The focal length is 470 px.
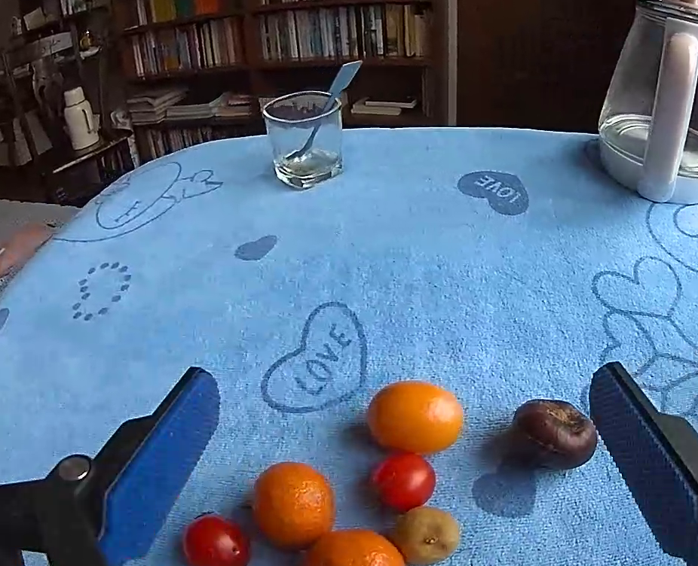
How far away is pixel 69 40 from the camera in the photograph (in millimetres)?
1700

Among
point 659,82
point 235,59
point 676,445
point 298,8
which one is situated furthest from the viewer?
point 235,59

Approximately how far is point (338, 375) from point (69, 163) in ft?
5.94

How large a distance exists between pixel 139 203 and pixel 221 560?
0.37m

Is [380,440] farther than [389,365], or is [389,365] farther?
[389,365]

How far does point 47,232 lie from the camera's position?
44.78 inches

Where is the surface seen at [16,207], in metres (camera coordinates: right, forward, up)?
(-1.234, 1.370, 0.236)

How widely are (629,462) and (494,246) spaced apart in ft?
0.88

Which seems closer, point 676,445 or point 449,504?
point 676,445

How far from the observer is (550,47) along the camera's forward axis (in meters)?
1.62

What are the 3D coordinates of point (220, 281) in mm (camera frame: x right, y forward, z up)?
(-94, 332, 0)

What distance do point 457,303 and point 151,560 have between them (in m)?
0.23

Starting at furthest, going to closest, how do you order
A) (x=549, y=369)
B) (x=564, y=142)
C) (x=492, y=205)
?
(x=564, y=142) → (x=492, y=205) → (x=549, y=369)

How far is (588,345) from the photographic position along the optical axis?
0.25 meters

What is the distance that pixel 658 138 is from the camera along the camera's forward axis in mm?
297

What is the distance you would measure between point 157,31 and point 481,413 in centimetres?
242.2

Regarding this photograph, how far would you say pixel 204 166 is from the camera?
0.49 metres

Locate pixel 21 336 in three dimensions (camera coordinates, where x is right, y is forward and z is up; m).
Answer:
(-0.250, 0.287, -0.047)

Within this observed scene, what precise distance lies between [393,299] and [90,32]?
114.96 inches

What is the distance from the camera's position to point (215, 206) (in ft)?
1.39

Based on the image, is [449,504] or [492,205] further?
[492,205]

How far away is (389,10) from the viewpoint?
1.60 meters

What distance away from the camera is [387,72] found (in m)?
1.82
